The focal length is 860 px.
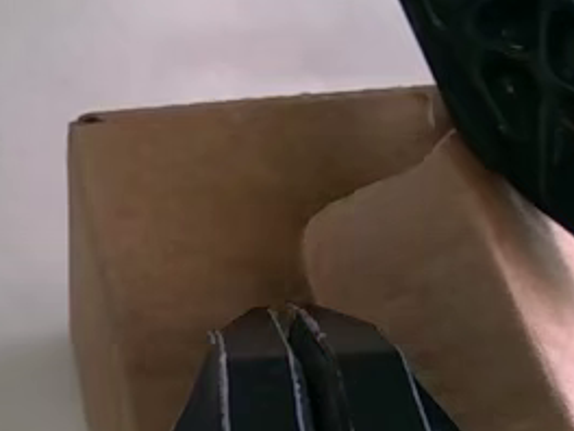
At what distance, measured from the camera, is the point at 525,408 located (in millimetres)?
87

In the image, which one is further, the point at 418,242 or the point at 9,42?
the point at 9,42

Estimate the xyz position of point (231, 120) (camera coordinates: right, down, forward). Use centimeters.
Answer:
(-0.8, -1.3, 12.0)

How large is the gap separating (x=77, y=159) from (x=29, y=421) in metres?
0.04

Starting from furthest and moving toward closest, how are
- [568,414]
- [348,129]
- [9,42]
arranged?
1. [9,42]
2. [348,129]
3. [568,414]

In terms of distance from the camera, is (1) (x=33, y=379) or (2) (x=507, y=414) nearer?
(2) (x=507, y=414)

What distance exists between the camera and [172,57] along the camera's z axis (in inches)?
7.09

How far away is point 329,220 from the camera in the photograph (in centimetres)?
11.0

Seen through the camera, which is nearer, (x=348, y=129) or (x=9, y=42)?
(x=348, y=129)

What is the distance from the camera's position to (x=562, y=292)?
4.12 inches

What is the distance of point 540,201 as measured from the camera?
10.4 cm

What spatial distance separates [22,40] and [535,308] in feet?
0.41

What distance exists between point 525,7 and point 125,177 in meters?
0.05

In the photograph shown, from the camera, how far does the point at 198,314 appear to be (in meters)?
0.11

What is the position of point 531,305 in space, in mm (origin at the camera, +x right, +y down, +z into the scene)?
(27, 10, 97)

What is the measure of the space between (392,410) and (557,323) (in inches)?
1.28

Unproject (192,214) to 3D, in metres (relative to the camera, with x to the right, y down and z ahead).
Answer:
(-0.013, 0.000, 0.112)

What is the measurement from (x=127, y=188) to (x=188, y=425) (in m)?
0.05

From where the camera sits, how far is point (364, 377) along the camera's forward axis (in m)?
0.08

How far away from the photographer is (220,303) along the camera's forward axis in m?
0.11

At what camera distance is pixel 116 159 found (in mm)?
115

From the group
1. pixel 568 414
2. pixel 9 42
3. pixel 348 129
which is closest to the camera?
pixel 568 414

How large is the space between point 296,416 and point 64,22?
0.13 metres
